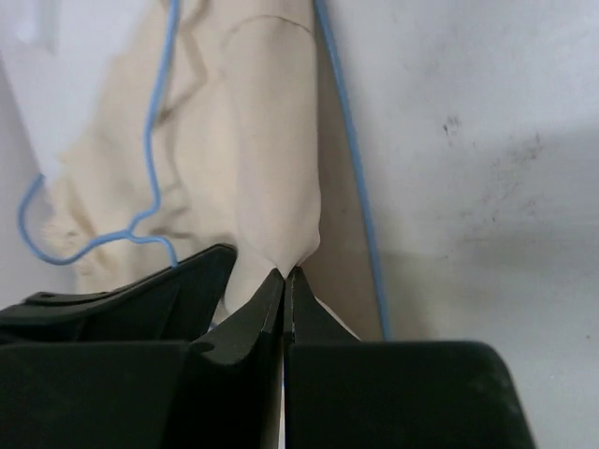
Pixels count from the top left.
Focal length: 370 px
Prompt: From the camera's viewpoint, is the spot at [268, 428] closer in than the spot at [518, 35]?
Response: yes

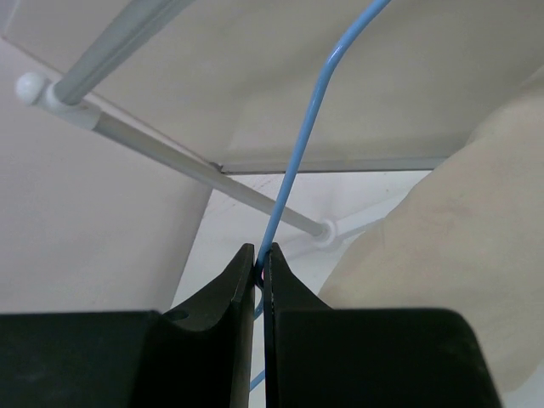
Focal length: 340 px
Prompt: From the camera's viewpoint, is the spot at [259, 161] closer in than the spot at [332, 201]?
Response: no

